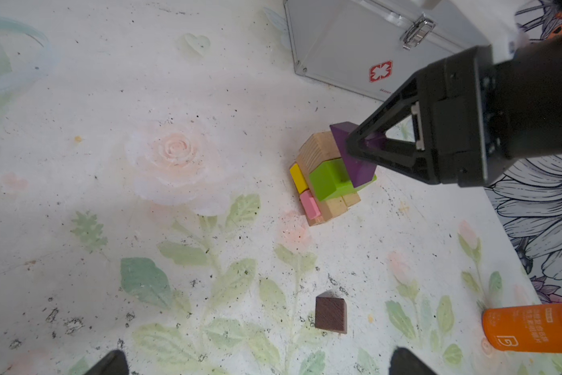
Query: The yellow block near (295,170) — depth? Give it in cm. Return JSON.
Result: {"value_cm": 30.9}
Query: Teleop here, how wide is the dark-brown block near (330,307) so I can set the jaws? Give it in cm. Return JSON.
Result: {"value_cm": 3.1}
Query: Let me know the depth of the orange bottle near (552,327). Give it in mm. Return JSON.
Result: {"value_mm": 317}
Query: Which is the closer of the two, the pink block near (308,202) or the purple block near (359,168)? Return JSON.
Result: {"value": "purple block"}
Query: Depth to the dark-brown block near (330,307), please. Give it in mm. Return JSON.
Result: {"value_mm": 280}
